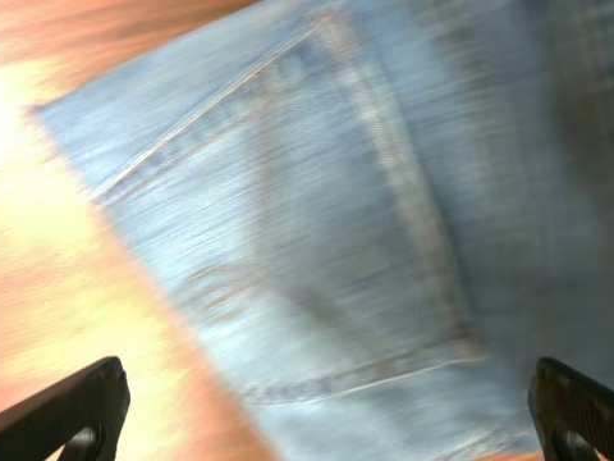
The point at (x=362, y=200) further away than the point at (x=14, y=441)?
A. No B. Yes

B

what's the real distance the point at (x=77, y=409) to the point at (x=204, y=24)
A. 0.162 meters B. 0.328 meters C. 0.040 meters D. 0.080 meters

A

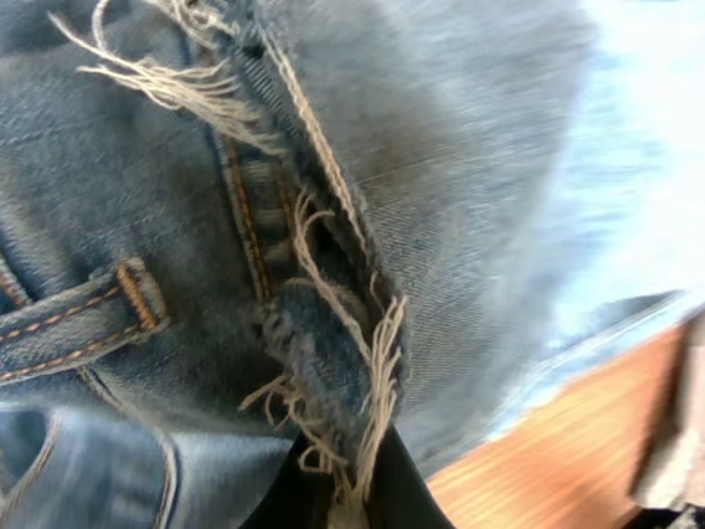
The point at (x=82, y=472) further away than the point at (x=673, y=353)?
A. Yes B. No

B

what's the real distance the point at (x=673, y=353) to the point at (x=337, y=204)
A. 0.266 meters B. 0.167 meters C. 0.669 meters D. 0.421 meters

D

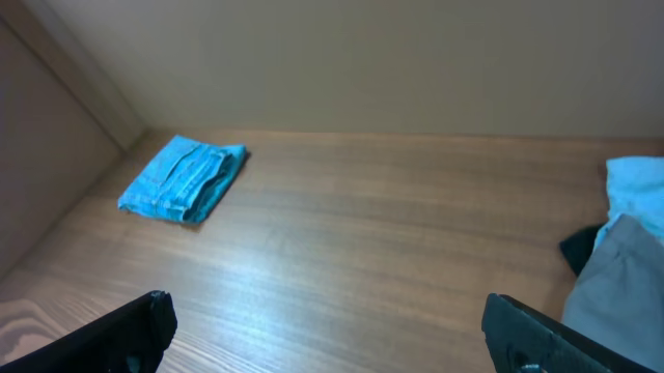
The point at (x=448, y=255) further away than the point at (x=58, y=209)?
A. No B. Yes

A

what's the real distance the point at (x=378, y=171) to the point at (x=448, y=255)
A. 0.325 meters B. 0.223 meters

B

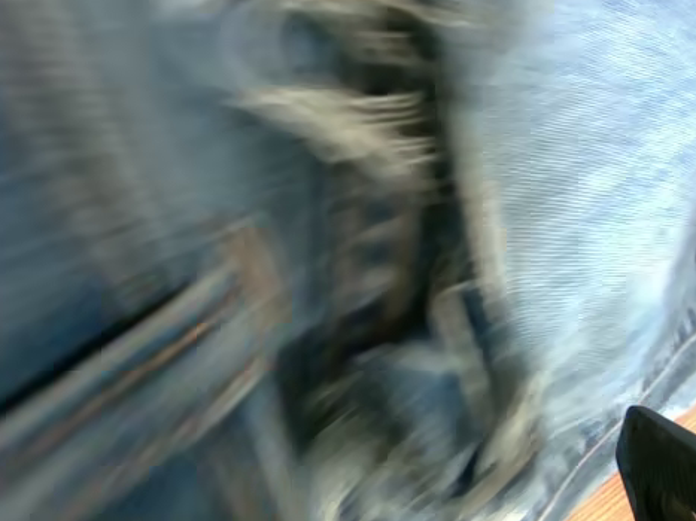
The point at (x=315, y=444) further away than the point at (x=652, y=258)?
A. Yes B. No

B

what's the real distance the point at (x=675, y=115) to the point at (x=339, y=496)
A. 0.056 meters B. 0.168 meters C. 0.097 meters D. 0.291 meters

B

